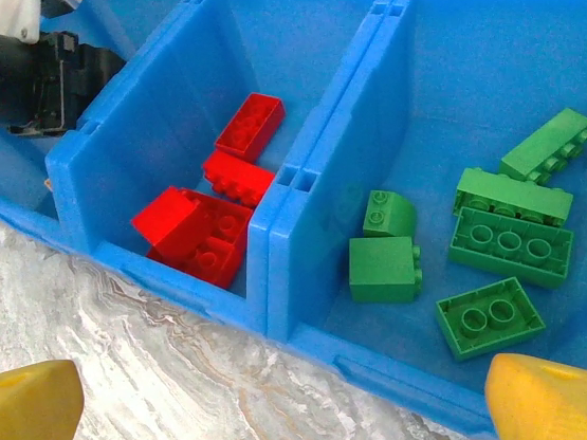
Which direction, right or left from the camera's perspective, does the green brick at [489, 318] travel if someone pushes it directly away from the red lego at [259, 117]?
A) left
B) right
B
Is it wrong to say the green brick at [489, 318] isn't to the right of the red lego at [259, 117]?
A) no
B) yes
B
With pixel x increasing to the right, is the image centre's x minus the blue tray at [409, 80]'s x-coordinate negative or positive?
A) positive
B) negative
B
